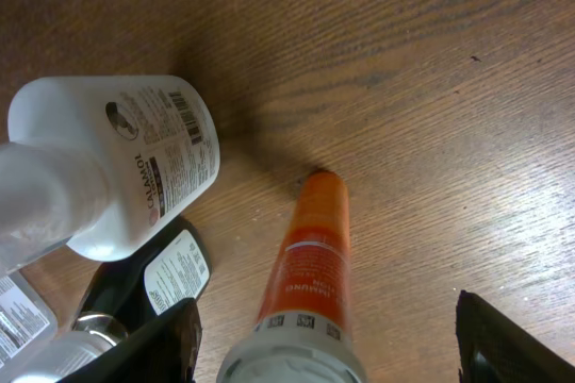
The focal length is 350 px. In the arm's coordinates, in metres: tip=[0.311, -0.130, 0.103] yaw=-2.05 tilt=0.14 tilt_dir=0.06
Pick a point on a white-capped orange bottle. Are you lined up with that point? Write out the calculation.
White-capped orange bottle: pixel (294, 350)
Going straight down, the gripper lands at: (328, 192)
Error right in the image ~ -0.002 m
Error up in the image ~ 0.010 m (as if seen from straight overhead; perspective puts the point's pixel below the landing spot)
Image right, in the arm's axes = (cos(yaw), sin(yaw)) = (cos(-2.05), sin(-2.05)) = (-0.461, -0.887)
Image up, in the arm's axes = (-sin(yaw), cos(yaw)) = (0.887, -0.461)
Move = error right * image right + error up * image up = -0.002 * (-0.461, -0.887) + 0.010 * (0.887, -0.461) = (0.010, -0.003) m
Goal = tip + move = (0.311, -0.130) + (0.010, -0.003) = (0.321, -0.133) m
Length of the move = sqrt(0.010**2 + (-0.003)**2) = 0.010 m
Lined up (within 0.02 m)? 0.010 < 0.02, so yes
